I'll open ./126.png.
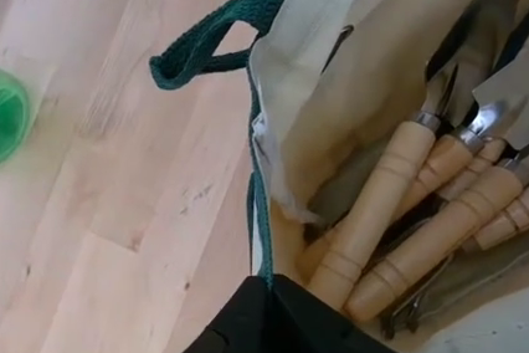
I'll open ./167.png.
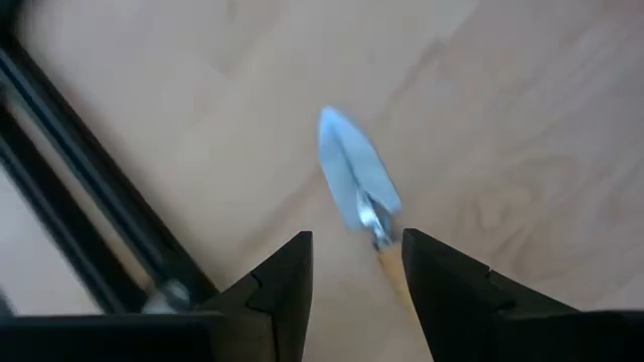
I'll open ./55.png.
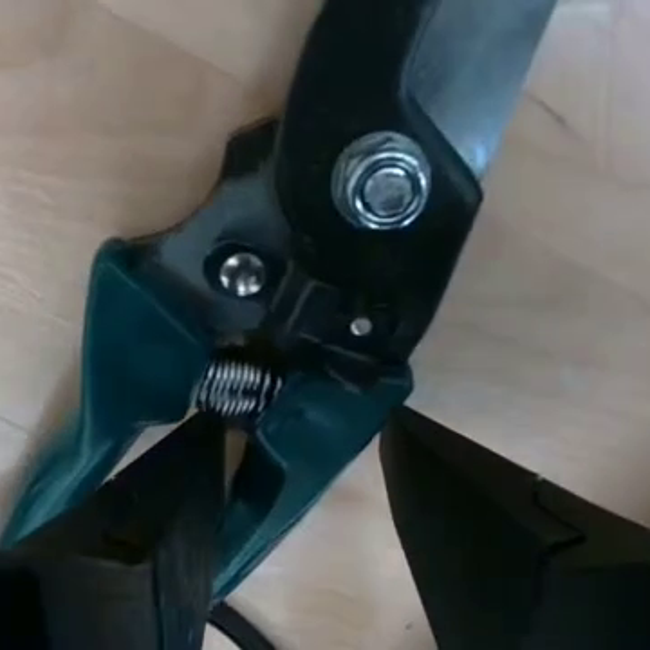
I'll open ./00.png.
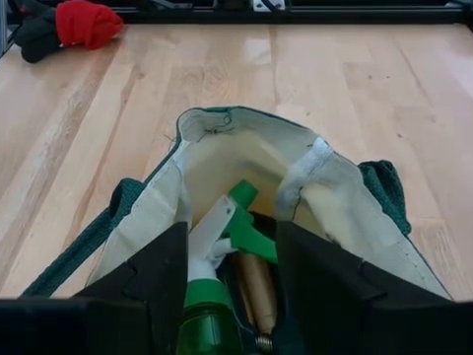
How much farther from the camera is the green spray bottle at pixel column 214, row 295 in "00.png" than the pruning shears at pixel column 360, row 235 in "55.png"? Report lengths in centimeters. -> 8.9 cm
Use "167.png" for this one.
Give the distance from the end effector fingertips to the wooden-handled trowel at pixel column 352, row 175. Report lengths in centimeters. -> about 8.5 cm
